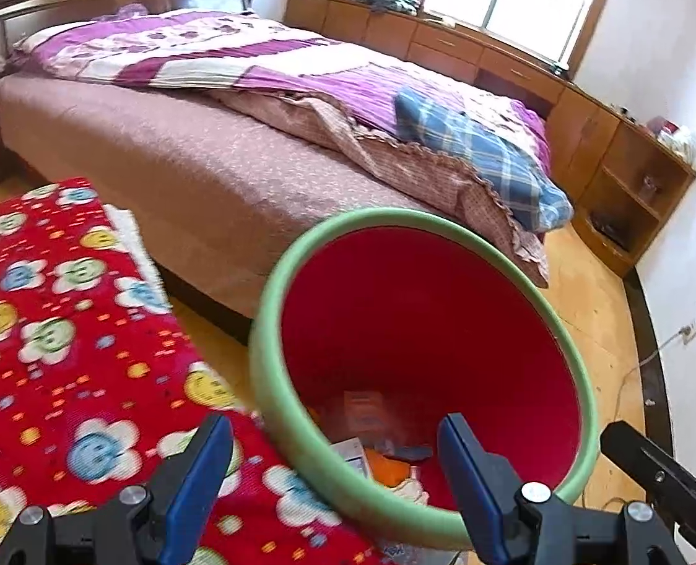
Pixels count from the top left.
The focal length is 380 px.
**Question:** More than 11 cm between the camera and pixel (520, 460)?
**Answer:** Yes

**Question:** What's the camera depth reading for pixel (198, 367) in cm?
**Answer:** 19.0 cm

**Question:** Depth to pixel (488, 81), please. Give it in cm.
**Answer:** 231.4 cm

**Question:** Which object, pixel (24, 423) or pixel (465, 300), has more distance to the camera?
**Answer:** Pixel (465, 300)

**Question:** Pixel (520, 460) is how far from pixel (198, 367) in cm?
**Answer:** 24.7 cm

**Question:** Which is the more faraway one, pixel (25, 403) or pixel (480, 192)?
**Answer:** Pixel (480, 192)

